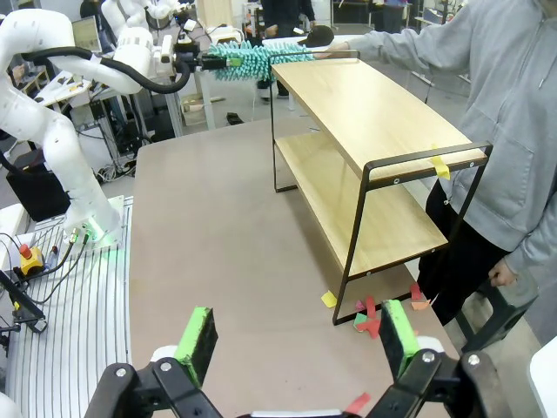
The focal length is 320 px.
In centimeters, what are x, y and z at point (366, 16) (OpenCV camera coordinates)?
(172.6, -385.0, 502.1)

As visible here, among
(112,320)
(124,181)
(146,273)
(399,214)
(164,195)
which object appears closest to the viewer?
(399,214)

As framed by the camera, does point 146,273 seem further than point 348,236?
Yes

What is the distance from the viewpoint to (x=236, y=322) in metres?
0.575

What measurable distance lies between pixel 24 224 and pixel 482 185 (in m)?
2.916

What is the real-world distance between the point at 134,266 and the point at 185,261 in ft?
0.418

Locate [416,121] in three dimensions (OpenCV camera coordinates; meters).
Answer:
(0.207, -0.140, 0.420)

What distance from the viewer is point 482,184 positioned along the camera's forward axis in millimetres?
626

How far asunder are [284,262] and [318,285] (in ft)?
0.303

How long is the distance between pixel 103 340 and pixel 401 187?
794 mm

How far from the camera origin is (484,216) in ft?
2.158

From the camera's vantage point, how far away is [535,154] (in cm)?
48.3

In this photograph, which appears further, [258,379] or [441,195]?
[441,195]

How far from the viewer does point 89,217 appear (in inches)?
33.53

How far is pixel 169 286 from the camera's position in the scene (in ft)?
2.078

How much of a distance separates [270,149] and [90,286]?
2.270 feet

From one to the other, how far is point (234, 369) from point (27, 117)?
2.345 feet

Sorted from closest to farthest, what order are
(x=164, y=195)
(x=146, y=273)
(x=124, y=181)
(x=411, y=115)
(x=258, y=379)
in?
(x=411, y=115), (x=258, y=379), (x=146, y=273), (x=164, y=195), (x=124, y=181)

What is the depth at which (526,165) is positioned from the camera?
19.95 inches

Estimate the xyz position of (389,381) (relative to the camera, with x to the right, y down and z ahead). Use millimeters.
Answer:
(197, 292, 474)

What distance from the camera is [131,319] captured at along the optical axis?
578mm

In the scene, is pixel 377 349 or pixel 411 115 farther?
pixel 377 349

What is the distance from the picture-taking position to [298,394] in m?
0.473
